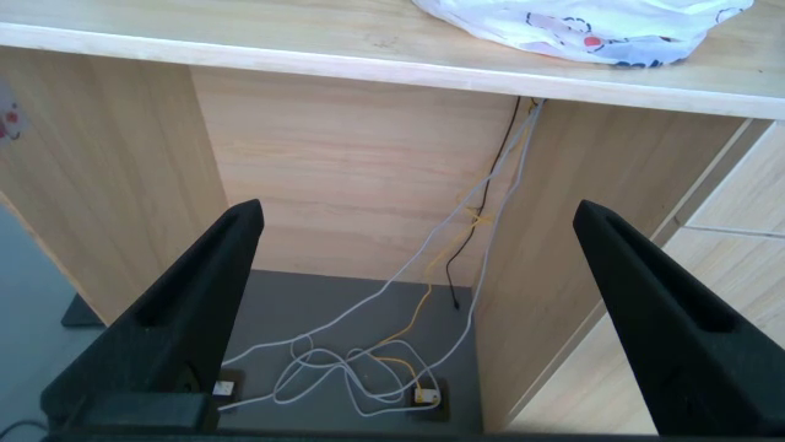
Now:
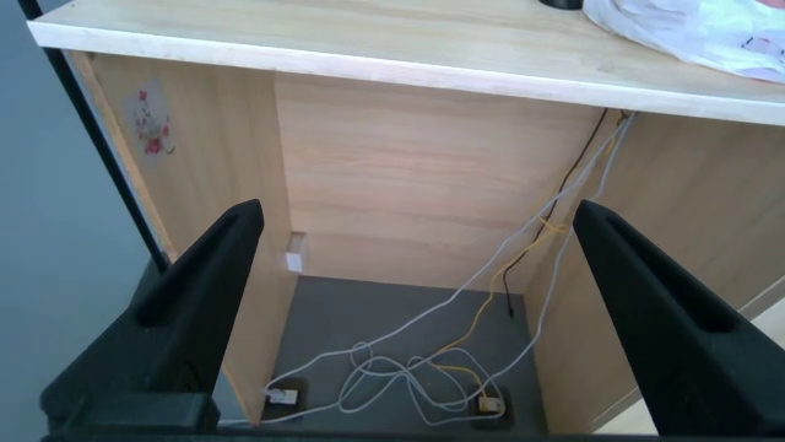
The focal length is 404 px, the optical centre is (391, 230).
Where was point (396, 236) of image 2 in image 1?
[336, 228]
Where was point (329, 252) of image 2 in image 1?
[273, 245]
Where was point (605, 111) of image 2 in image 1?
[518, 99]
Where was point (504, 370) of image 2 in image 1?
[443, 362]
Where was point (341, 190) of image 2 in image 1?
[274, 183]
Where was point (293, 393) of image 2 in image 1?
[229, 385]
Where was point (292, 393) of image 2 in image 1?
[228, 385]
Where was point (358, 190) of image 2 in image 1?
[291, 183]
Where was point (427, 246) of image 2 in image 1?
[368, 238]
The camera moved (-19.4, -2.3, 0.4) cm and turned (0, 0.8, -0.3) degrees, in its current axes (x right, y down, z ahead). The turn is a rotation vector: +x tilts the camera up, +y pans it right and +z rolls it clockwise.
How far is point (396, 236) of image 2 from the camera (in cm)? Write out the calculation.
In image 1: (336, 228)
Lens distortion: small
Corrected for the turn = (336, 228) rotated by (0, -0.8, 0.3) degrees = (330, 228)
Shift in x = 330 - 396 = -66 px
Pixels from centre = 330 - 391 = -61 px
Depth = (focal length * move right - pixels from centre * move ahead) / shift = (404 * (-19.4) - (-61) * 0.4) / (-66) = (-7837.6 - (-24.4)) / (-66) = -7813.2 / (-66) = 118.4 cm
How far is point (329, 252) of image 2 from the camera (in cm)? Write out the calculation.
In image 1: (273, 245)
Lens distortion: small
Corrected for the turn = (273, 245) rotated by (0, -0.8, 0.3) degrees = (267, 244)
Shift in x = 267 - 329 = -62 px
Pixels from centre = 267 - 391 = -124 px
Depth = (focal length * move right - pixels from centre * move ahead) / shift = (404 * (-19.4) - (-124) * 0.4) / (-62) = (-7837.6 - (-49.6)) / (-62) = -7788 / (-62) = 125.6 cm
